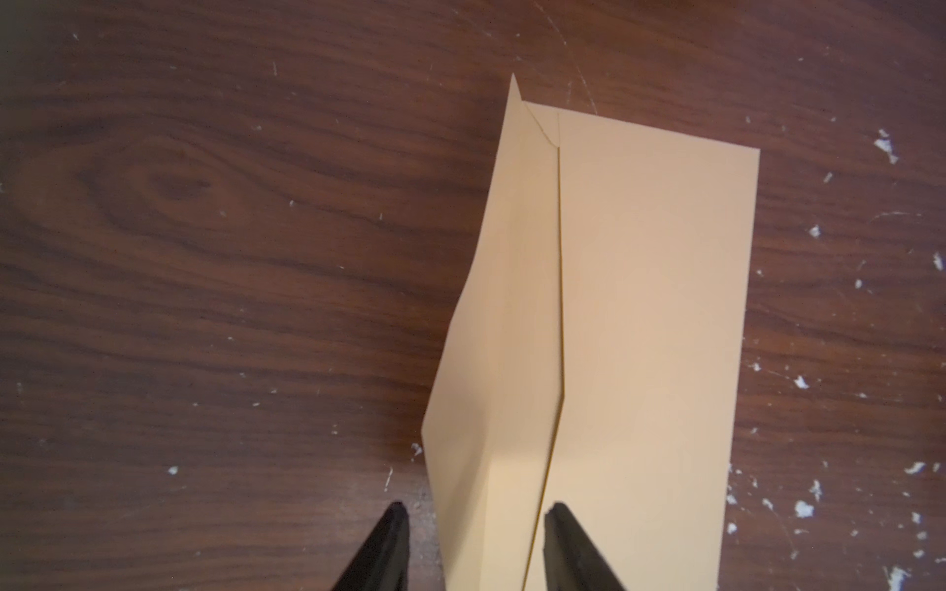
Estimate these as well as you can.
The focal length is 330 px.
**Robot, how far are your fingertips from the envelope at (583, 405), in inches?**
2.5 in.

